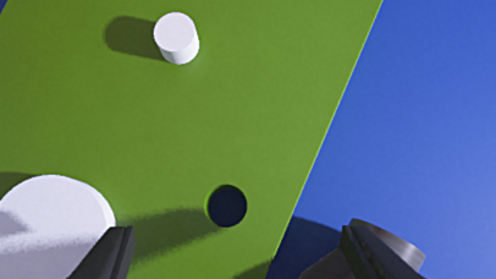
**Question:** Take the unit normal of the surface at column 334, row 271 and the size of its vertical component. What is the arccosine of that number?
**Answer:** about 55 degrees

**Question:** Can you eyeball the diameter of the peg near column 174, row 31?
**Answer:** about 1.8 centimetres

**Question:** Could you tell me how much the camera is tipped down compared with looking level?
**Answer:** about 77 degrees

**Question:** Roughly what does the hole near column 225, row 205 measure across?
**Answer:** about 1.8 centimetres

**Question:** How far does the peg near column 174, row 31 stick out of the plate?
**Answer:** about 1.3 centimetres

